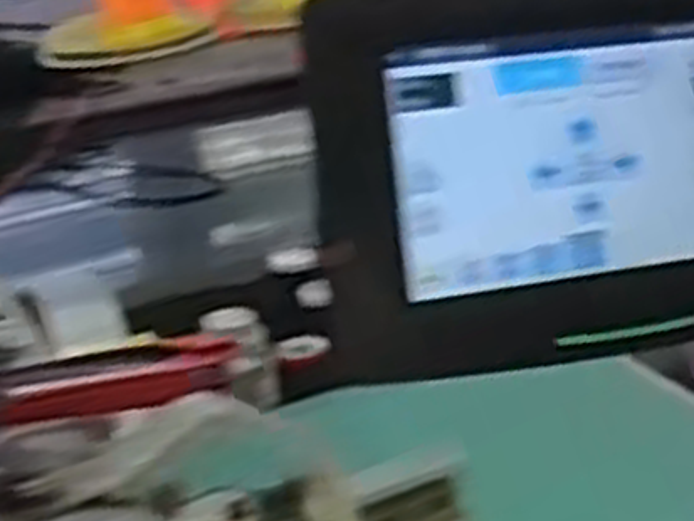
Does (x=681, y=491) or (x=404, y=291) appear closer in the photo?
(x=404, y=291)

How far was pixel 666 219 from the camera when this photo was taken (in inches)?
17.77

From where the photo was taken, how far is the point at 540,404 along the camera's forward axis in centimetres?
64.0

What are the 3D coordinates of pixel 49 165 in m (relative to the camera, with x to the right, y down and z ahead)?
(-0.324, -0.109, 1.542)

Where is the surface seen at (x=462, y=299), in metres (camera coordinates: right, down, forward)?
(0.040, 0.013, 0.449)

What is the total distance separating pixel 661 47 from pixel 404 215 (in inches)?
4.16

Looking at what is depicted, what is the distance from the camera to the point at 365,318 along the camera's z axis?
0.448 m

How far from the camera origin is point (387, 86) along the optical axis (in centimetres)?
43.0

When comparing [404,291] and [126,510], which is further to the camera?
[404,291]

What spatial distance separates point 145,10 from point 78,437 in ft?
2.469

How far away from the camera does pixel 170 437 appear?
22.4 cm

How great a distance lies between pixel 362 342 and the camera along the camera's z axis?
1.476 ft

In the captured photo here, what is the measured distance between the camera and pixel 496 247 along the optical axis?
44.5 centimetres

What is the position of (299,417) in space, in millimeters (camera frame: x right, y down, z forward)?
(-21, 75, 652)

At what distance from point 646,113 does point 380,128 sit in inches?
3.66

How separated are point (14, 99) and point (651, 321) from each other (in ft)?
4.167

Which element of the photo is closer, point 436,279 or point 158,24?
point 436,279

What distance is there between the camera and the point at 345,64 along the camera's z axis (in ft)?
1.400

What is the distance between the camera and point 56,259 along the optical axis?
1173mm

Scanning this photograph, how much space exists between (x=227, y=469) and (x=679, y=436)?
22.3 centimetres

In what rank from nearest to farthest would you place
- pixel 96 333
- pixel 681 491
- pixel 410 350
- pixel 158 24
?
pixel 96 333 → pixel 410 350 → pixel 681 491 → pixel 158 24

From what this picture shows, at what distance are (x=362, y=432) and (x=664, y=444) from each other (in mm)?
151

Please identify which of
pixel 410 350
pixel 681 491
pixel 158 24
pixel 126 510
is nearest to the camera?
pixel 126 510
